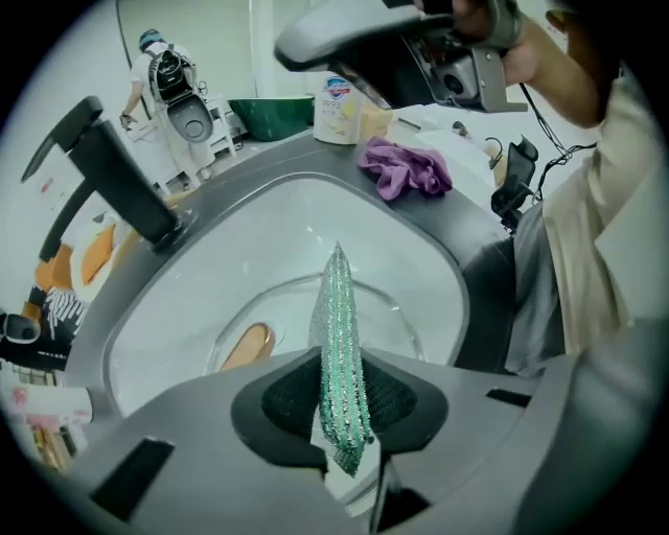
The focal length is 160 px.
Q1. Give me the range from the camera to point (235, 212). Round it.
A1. 18 cm.

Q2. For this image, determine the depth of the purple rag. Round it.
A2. 19 cm.

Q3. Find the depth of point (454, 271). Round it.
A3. 17 cm.

